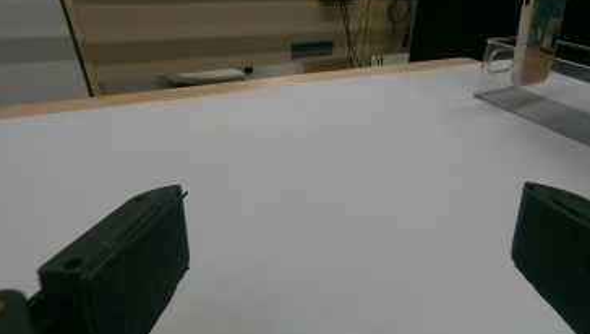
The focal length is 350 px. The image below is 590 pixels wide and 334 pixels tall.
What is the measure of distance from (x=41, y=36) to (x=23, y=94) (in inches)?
8.24

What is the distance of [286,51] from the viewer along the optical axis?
1.579m

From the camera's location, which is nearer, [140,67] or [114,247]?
[114,247]

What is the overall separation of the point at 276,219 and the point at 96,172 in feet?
0.507

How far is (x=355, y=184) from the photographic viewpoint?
0.922 ft

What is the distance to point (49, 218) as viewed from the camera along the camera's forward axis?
0.785 feet

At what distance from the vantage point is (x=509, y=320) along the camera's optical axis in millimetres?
175

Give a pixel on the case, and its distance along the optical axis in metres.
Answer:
(538,31), 0.385 metres

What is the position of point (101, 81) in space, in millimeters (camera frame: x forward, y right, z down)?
(1347, -716, -315)

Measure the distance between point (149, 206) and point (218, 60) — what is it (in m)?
1.499

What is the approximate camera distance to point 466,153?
1.081 feet

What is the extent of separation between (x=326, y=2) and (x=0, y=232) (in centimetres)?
154.8

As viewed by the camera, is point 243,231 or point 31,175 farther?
point 31,175

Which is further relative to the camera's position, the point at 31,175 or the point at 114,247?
the point at 31,175

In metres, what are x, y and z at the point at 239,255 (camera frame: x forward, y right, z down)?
(0.213, -0.034, 0.054)

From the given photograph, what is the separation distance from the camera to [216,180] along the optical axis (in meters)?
0.280

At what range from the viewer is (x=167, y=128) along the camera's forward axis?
0.355 metres

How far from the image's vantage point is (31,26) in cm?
115.9
